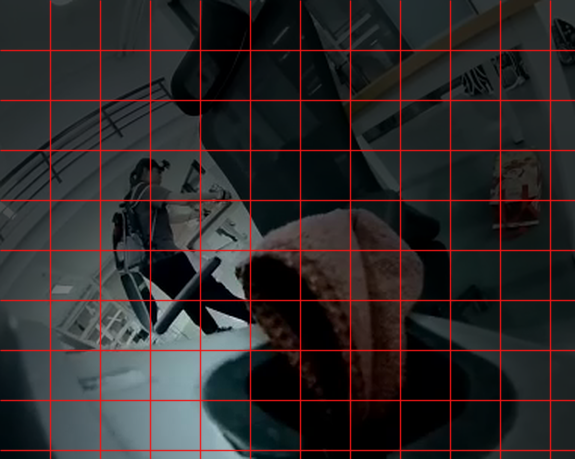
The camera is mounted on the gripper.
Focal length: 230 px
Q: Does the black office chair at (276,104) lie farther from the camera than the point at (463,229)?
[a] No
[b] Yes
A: a
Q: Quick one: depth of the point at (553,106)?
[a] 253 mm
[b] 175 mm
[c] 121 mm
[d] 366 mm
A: b
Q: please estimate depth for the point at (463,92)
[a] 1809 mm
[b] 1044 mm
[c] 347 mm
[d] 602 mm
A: a
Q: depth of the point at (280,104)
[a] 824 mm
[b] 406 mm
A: b
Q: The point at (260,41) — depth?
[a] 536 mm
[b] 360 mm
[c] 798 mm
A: b
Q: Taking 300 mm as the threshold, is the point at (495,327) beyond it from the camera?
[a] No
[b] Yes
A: b
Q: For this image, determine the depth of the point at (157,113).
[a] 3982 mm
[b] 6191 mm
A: a
